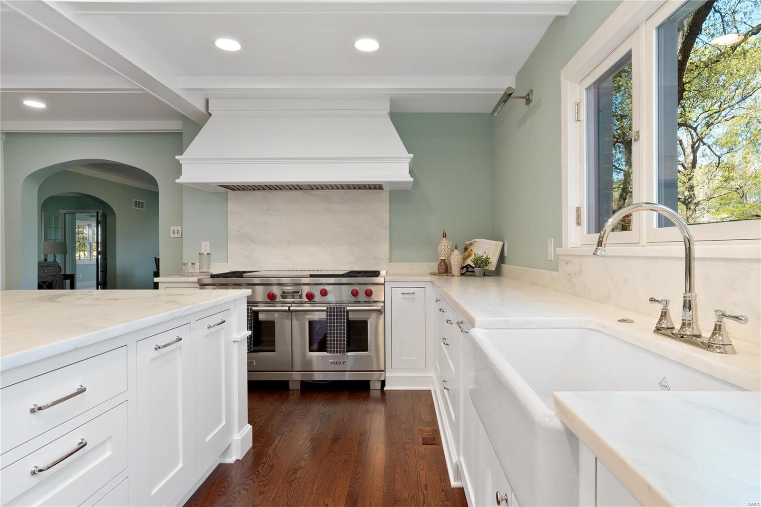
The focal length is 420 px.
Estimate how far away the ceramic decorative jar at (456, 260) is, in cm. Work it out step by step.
Edge pixels: (456, 244), (456, 276)
Physical size ≈ 27.9 cm
Size in pixels = 276 - 244 = 32 px
Depth = focal length × physical size / size in pixels = 420 × 27.9 / 32 = 366.2 cm
